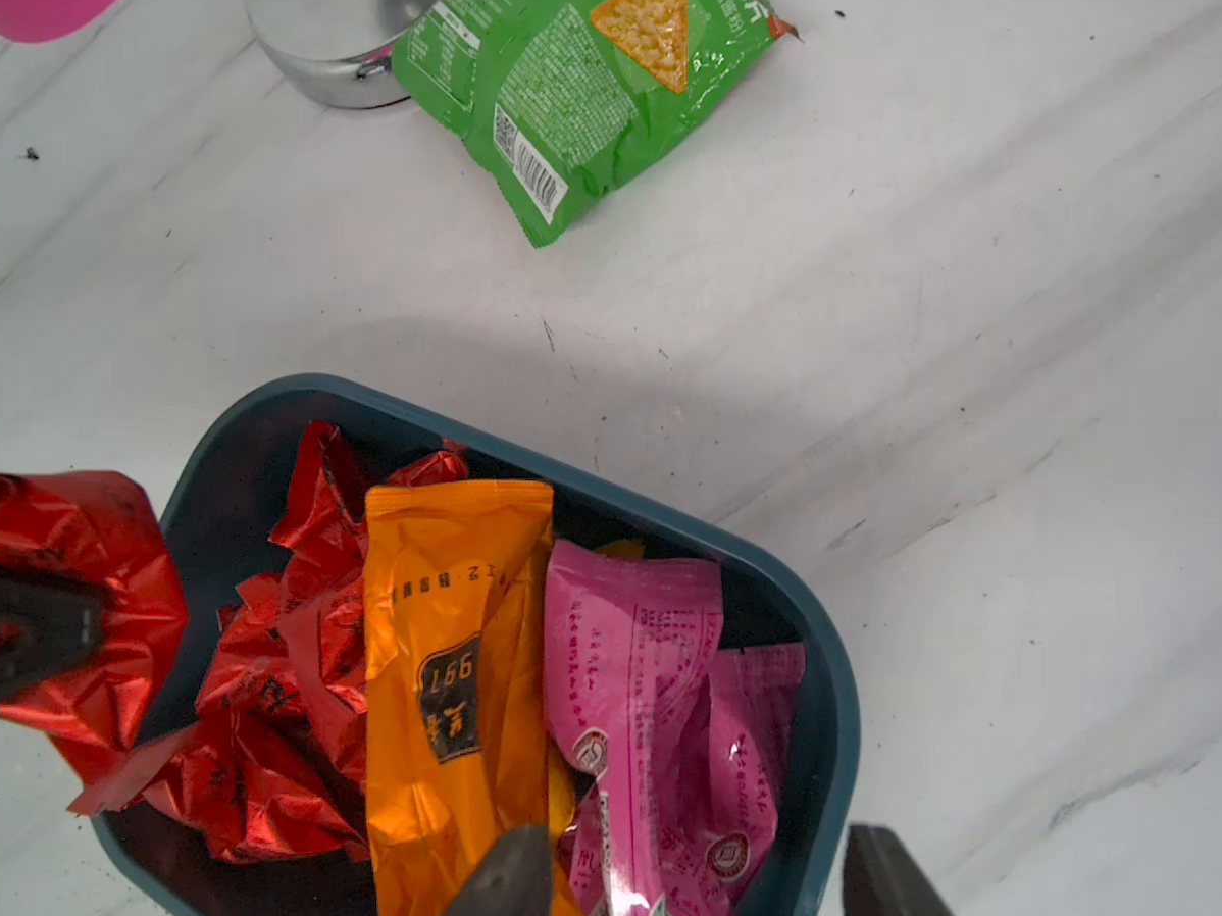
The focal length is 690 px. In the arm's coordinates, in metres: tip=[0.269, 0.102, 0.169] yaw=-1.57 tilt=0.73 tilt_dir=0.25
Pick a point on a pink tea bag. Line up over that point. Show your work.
Pink tea bag: at (629, 613)
Going straight down, the gripper lands at: (785, 757)
Gap right in the picture ≈ -0.040 m
Gap up in the picture ≈ 0.038 m
Picture right, in the arm's axes = (cos(yaw), sin(yaw)) = (cos(-1.57), sin(-1.57)) = (0.001, -1.000)
Picture up, in the arm's axes = (-sin(yaw), cos(yaw)) = (1.000, 0.001)
Move = gap right × picture right + gap up × picture up = -0.040 × (0.001, -1.000) + 0.038 × (1.000, 0.001) = (0.038, 0.040) m
Target = tip + move = (0.269, 0.102) + (0.038, 0.040) = (0.307, 0.142) m
Length of the move = √(0.038² + 0.040²) = 0.055 m
Lined up to begin with (within 0.02 m)? 0.055 ≥ 0.02, so no
